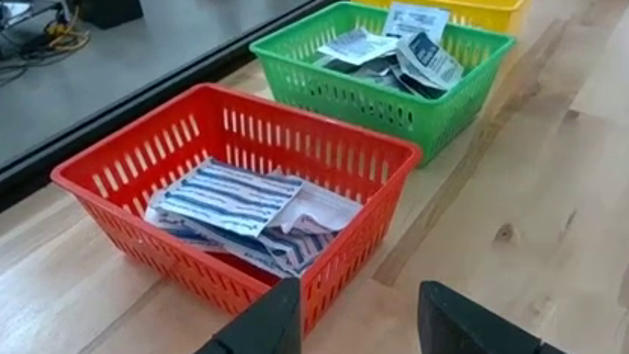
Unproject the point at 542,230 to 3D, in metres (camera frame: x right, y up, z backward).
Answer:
(0.129, -0.031, -0.274)

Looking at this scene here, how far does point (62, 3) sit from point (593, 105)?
10.559ft

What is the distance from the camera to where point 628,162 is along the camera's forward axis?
318 millimetres

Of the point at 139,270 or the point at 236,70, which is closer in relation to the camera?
the point at 139,270

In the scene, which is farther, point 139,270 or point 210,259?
point 139,270

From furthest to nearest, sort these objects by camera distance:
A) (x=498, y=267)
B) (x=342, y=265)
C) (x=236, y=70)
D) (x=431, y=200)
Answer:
1. (x=236, y=70)
2. (x=431, y=200)
3. (x=498, y=267)
4. (x=342, y=265)

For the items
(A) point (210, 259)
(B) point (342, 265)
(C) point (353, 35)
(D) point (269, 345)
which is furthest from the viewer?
(C) point (353, 35)

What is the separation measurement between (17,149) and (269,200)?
203.6 cm

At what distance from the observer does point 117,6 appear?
9.675 ft

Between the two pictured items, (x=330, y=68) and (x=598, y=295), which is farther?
(x=330, y=68)

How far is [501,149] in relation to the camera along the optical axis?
340mm

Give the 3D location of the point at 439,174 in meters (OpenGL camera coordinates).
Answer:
(0.082, 0.001, -0.321)

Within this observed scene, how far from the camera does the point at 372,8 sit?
1.331 feet

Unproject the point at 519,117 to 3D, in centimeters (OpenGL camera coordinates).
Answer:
(15.4, 4.5, -37.1)

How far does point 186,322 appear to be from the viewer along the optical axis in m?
0.237

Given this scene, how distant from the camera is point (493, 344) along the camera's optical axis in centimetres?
7.3

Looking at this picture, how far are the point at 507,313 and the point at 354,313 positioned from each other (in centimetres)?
7.4

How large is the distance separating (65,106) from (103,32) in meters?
0.882

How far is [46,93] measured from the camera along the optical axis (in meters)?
2.317

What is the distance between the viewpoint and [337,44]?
13.98 inches

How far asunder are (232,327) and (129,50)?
2.834 meters

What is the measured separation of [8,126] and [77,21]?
3.748 feet

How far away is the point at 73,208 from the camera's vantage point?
0.313 m
